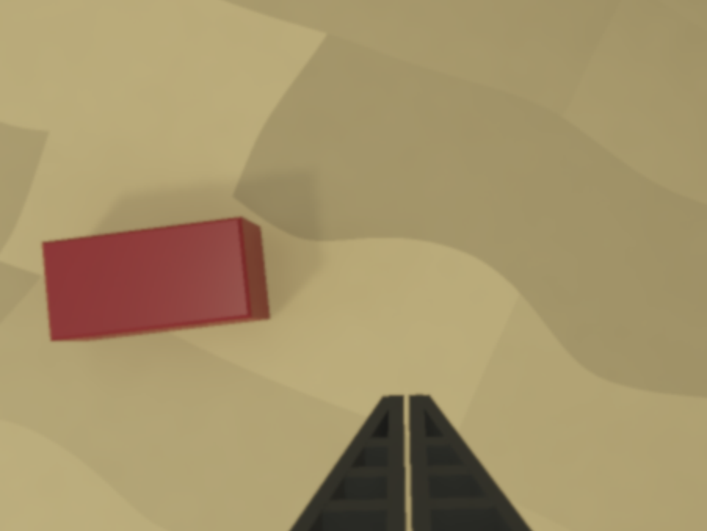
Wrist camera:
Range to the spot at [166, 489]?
28.3 cm.
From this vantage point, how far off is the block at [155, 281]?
26.2 cm.
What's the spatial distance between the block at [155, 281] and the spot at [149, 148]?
5.1 cm.
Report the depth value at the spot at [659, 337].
26.6 cm.
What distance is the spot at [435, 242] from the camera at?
27.8 cm.
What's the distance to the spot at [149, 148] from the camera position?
29.2 cm.
